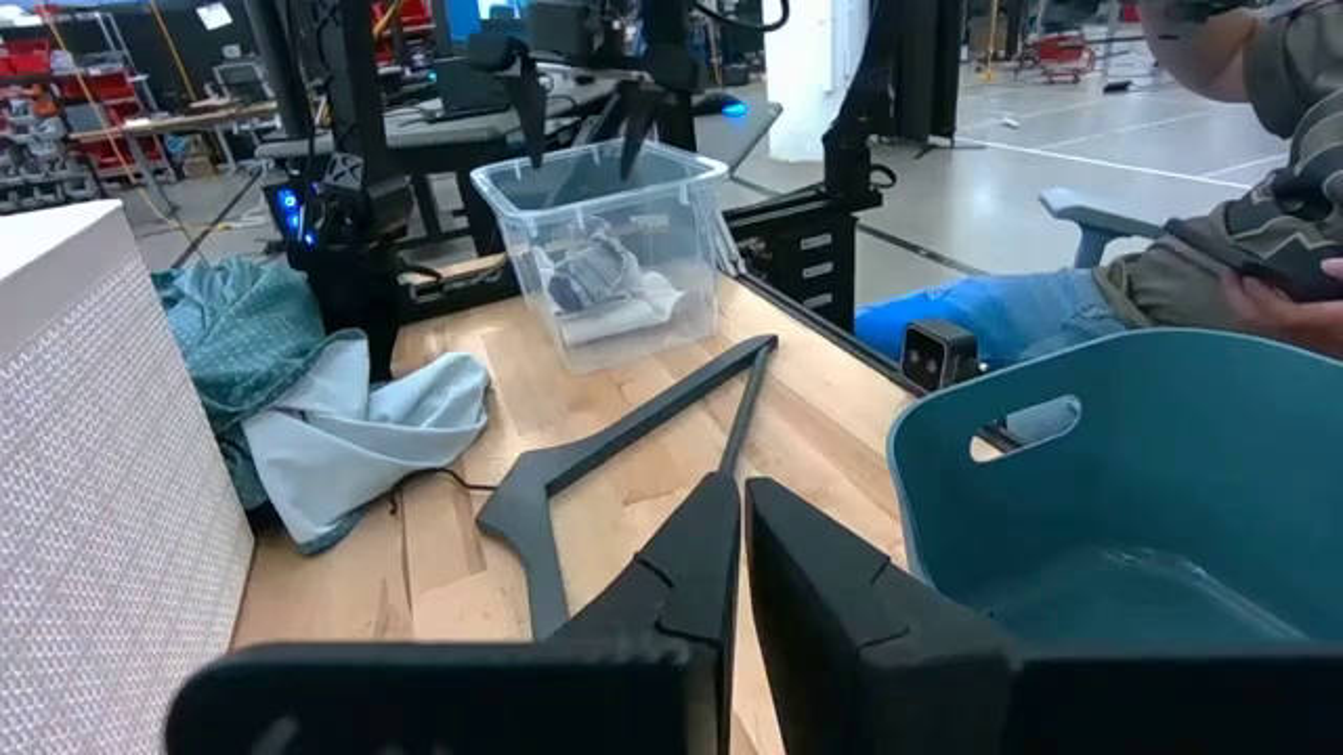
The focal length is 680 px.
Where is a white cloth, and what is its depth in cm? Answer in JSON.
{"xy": [343, 437], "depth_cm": 44.6}
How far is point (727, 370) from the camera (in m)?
0.569
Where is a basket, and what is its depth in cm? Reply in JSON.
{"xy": [1140, 533], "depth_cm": 35.2}
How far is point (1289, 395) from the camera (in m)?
0.286
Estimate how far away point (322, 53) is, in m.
0.586
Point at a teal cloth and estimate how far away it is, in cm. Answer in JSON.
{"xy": [240, 305], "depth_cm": 52.0}
